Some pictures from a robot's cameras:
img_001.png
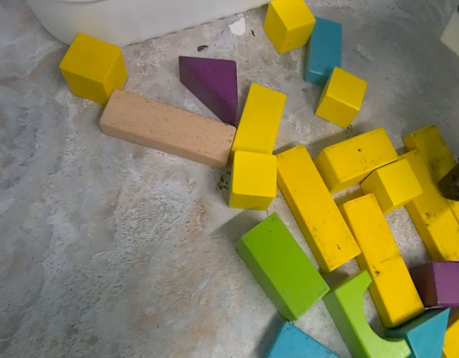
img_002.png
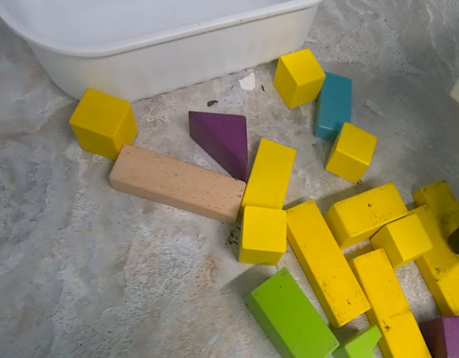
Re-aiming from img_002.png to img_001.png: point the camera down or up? down
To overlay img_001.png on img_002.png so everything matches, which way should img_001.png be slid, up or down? down
